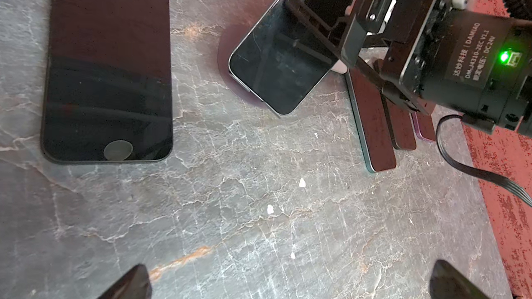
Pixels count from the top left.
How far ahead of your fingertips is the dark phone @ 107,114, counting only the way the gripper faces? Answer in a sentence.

The remaining forward travel before the fingers are even with the dark phone @ 107,114 is 4.0 in.

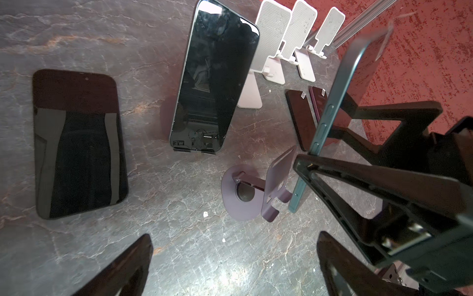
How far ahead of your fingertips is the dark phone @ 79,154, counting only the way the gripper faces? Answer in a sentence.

The remaining forward travel before the fingers are even with the dark phone @ 79,154 is 3.7 in.

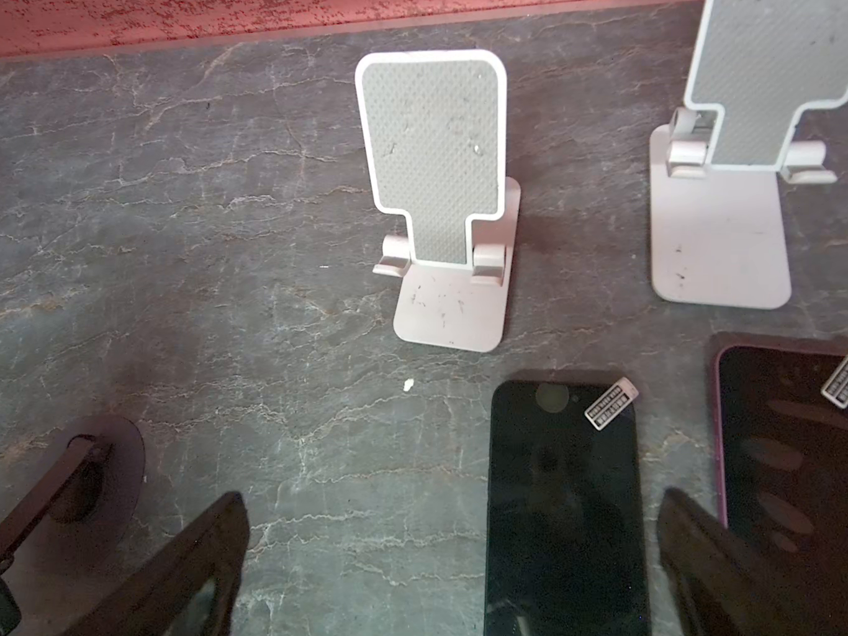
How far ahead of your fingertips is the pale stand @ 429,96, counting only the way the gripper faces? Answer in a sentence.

The remaining forward travel before the fingers are even with the pale stand @ 429,96 is 5.1 in.

